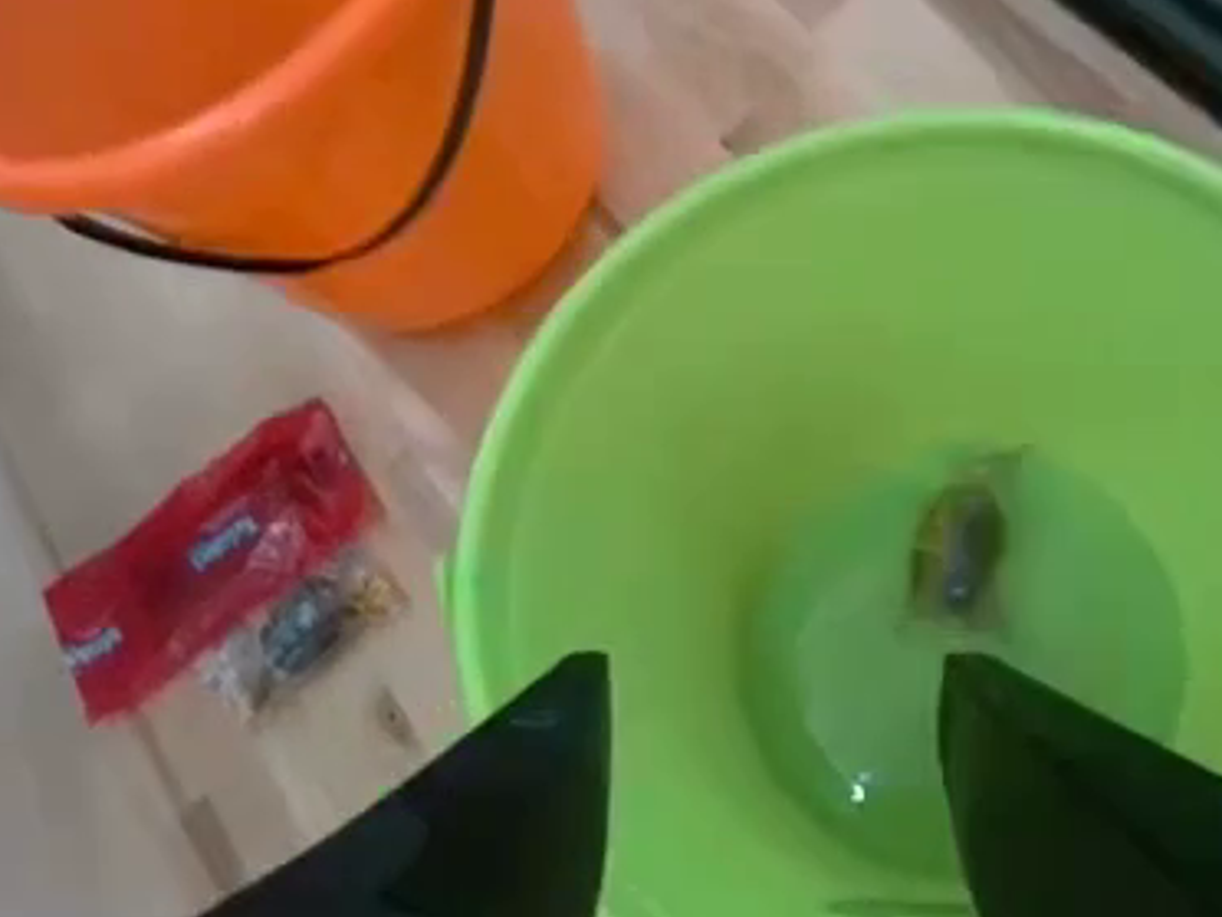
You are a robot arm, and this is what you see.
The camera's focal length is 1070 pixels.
Of the green bucket and the red packet @ (271, 507), the one in front from the camera's view is the green bucket.
Judging from the image, the red packet @ (271, 507) is about 0.11 meters long.
